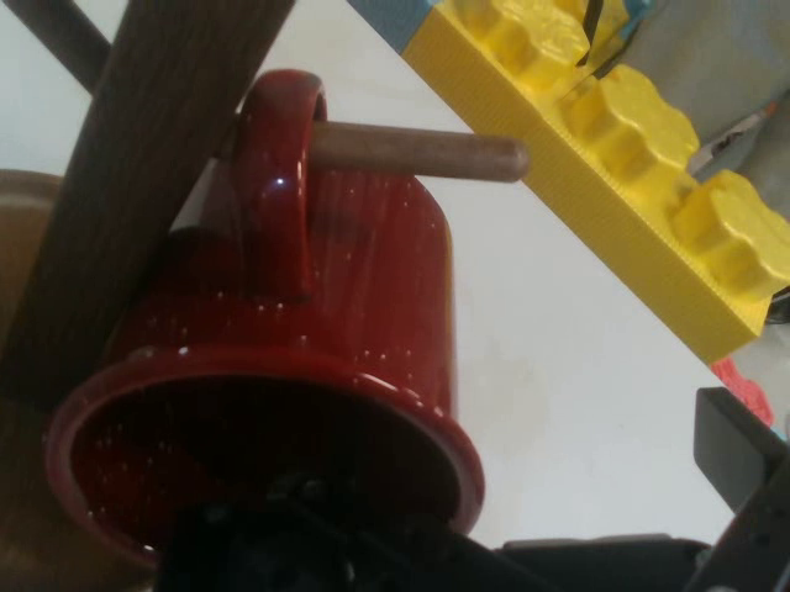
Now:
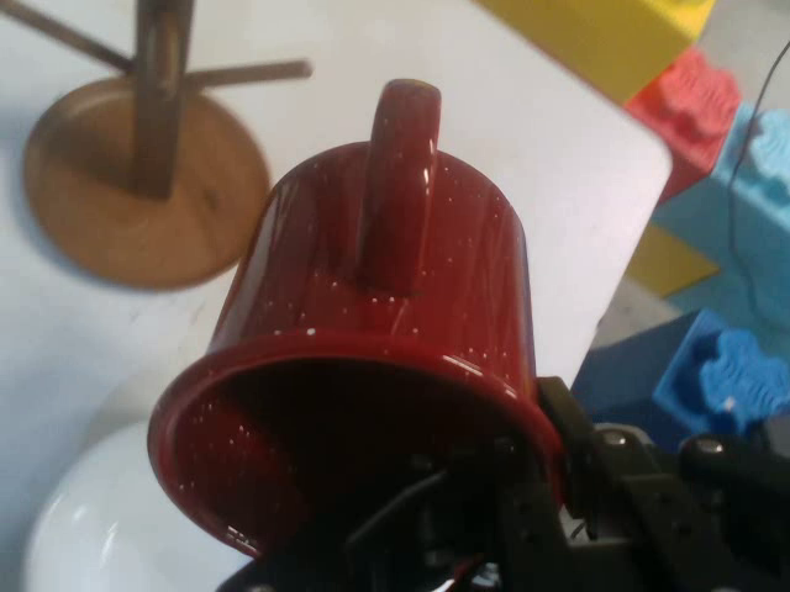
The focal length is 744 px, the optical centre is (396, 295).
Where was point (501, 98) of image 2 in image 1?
[602, 353]
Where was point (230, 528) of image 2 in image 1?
moved
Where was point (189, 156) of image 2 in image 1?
hidden
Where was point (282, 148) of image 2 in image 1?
hidden
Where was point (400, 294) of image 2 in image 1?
moved
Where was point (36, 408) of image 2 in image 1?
out of view
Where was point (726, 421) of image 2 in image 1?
out of view
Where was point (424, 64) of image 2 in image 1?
[502, 284]
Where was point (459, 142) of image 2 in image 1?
[553, 405]
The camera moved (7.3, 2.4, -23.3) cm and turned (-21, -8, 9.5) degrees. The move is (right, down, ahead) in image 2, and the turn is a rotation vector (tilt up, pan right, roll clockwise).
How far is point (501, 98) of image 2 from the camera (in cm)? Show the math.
In image 1: (602, 353)
Lens distortion: small
With the camera's turn undone = (602, 353) rotated by (21, 8, -9.5) degrees = (717, 22)
Shift in x = 717 - 501 = 216 px
Pixels from centre = 717 - 396 = 321 px
Depth = (focal length * move right - pixels from centre * move ahead) / shift = (744 * 7.3 - 321 * (-23.3)) / 216 = (5431.2 - (-7479.3)) / 216 = 12910.5 / 216 = 59.8 cm
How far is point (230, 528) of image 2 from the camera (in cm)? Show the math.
In image 1: it moved, so can't triangulate
Depth by eye ≈ 18.5 cm
